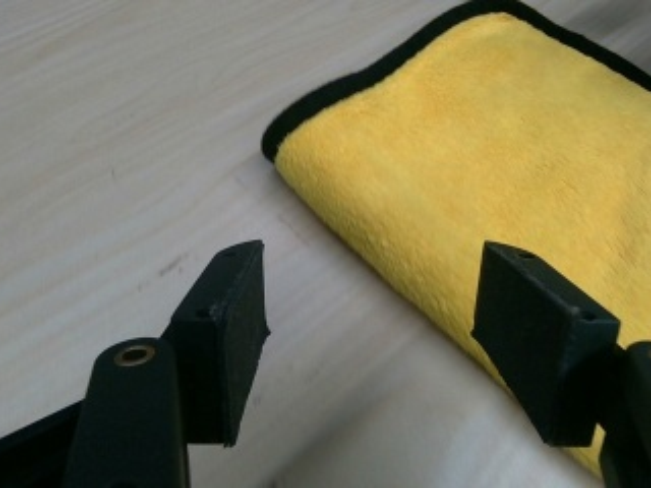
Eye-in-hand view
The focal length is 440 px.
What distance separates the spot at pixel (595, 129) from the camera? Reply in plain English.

From the lens, the spot at pixel (595, 129) is about 20.7 cm away.

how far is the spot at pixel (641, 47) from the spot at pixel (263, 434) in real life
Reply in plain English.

The segment joining the spot at pixel (263, 434) and the spot at pixel (641, 47) has a length of 29.0 cm.

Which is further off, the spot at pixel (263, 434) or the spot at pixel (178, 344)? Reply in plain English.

Between the spot at pixel (178, 344) and the spot at pixel (263, 434), the one that lies farther from the camera is the spot at pixel (263, 434).

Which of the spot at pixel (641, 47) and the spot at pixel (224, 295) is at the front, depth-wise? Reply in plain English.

The nearer to the camera, of the spot at pixel (641, 47) and the spot at pixel (224, 295), is the spot at pixel (224, 295).

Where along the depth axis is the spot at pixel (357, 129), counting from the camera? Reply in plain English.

Seen from the camera, the spot at pixel (357, 129) lies at a depth of 18.6 cm.

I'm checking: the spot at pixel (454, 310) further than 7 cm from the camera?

Yes

